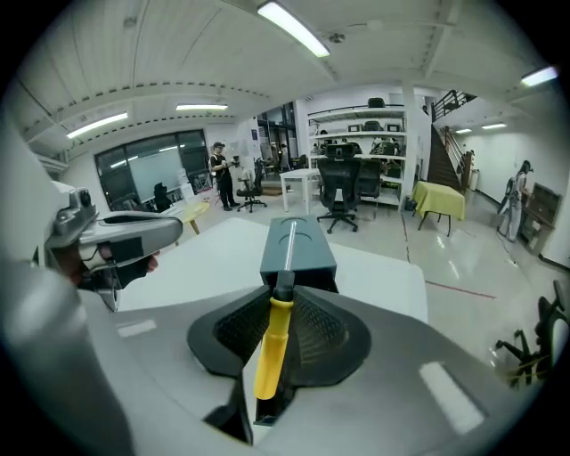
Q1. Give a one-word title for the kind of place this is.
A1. Workshop

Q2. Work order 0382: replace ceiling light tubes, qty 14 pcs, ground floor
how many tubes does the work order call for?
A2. 14 pcs

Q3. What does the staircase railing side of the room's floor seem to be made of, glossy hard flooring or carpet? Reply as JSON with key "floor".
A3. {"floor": "glossy hard flooring"}

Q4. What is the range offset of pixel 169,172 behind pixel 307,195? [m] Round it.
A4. About 1.0 meters.

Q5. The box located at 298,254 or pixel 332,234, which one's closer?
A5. The box located at 298,254.

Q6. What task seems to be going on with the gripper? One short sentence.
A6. The gripper is holding a screwdriver over a white table.

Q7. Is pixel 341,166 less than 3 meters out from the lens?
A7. Yes.

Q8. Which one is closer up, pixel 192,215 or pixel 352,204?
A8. Pixel 192,215.

